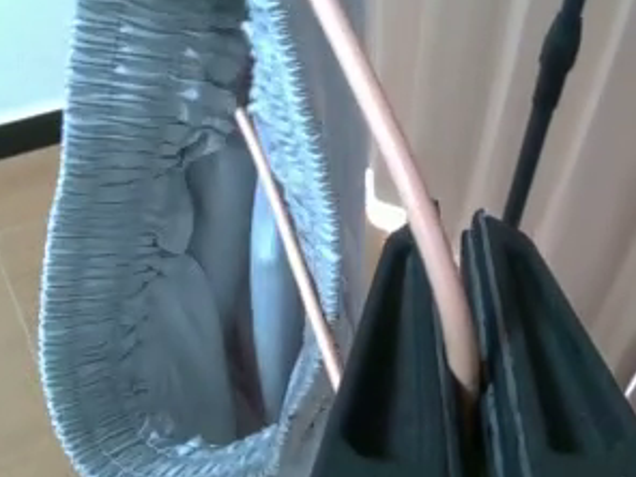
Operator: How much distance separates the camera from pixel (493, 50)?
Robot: The camera's distance to pixel (493, 50) comes out to 945 mm.
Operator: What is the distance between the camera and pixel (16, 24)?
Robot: Looking through the camera, pixel (16, 24) is about 1699 mm away.
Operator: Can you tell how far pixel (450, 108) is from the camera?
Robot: Pixel (450, 108) is at a depth of 1075 mm.
